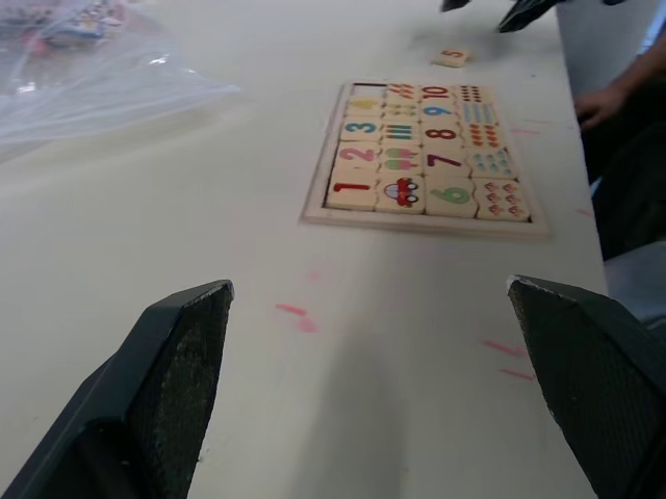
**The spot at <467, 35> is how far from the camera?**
Approximately 46.5 centimeters.

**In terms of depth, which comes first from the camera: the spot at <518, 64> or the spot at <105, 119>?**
The spot at <105, 119>.

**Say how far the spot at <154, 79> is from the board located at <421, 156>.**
Approximately 21.5 centimeters.

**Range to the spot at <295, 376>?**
Approximately 15.6 centimeters.

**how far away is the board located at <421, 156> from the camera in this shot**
Approximately 26.7 centimeters.

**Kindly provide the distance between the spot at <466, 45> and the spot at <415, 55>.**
Approximately 6.8 centimeters.

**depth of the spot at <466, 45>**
Approximately 44.2 centimeters.

